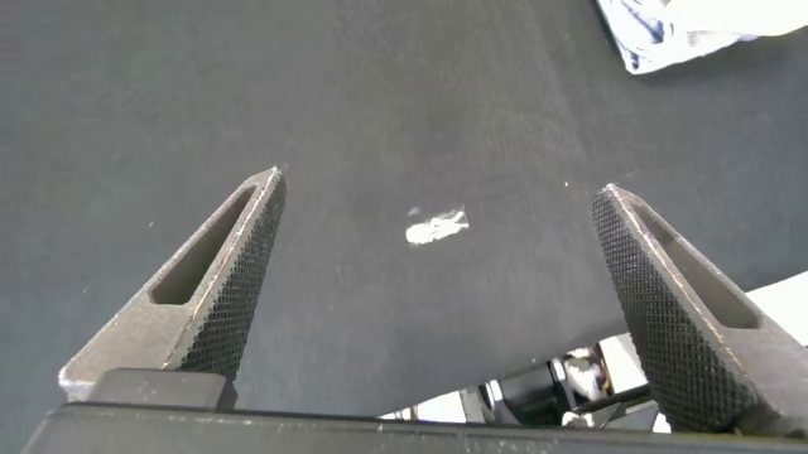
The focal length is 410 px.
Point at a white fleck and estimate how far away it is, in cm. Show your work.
Location: (431, 231)
Endpoints: (407, 239), (466, 217)
Span in the image = √((466 - 407)² + (239 - 217)²) = 63 px
True span ≈ 6.0 cm
Distance from the camera = focal length · true span / span in the image = 410 · 6.0 / 63 = 39.0 cm
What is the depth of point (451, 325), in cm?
36.7
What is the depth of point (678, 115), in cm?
41.7
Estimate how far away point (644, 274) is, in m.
0.10
